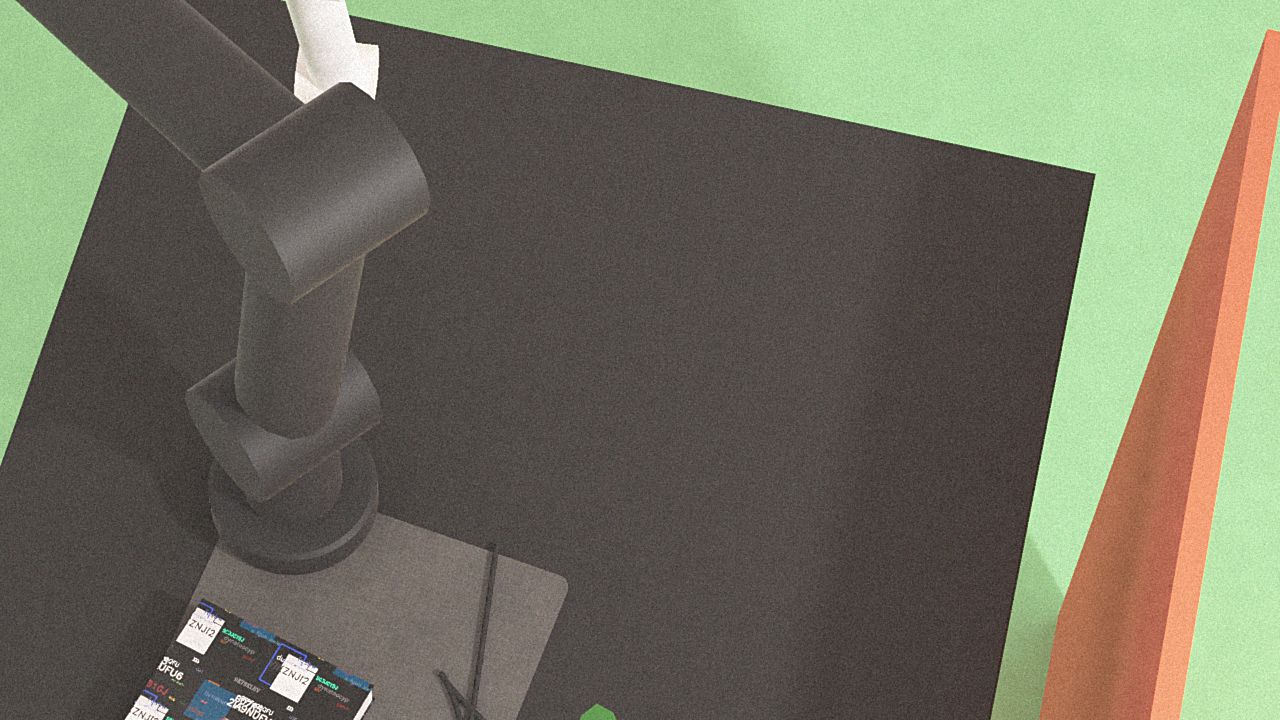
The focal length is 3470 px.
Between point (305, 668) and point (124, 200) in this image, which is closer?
point (305, 668)

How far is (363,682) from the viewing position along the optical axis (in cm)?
264.8

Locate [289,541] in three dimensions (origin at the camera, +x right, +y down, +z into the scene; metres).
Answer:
(-0.272, 0.141, 2.692)

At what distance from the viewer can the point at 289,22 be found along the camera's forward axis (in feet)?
9.710

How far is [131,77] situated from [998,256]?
859 mm

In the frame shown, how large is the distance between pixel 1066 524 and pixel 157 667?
4.479 ft

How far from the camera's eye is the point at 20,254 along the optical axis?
3.864 metres

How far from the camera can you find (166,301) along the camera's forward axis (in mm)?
2828

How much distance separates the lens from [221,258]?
2849mm

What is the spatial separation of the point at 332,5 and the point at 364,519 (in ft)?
1.421

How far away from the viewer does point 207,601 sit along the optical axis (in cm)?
267.4

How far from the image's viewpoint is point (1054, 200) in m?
2.905

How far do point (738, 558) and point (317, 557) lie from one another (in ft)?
1.088

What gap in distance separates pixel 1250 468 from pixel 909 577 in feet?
3.787

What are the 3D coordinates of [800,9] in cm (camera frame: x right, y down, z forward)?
(18.8, -41.0, 405.7)

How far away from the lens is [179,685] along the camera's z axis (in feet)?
8.664

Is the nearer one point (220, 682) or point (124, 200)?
point (220, 682)

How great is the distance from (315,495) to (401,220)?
1.639ft

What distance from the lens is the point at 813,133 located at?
9.604ft

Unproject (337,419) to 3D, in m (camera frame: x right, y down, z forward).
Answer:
(-0.224, 0.044, 2.572)
